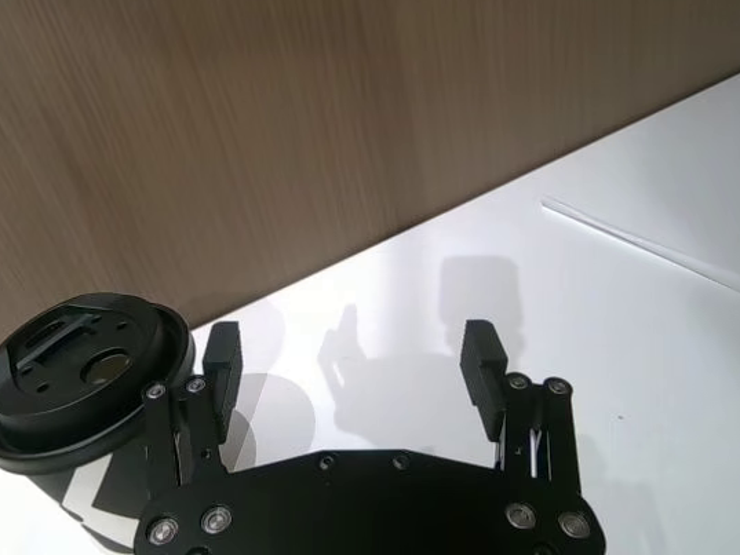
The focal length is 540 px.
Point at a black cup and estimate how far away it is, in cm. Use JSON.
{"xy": [59, 420], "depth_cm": 19.4}
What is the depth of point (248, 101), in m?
0.356
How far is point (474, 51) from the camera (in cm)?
42.2
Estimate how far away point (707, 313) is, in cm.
30.9
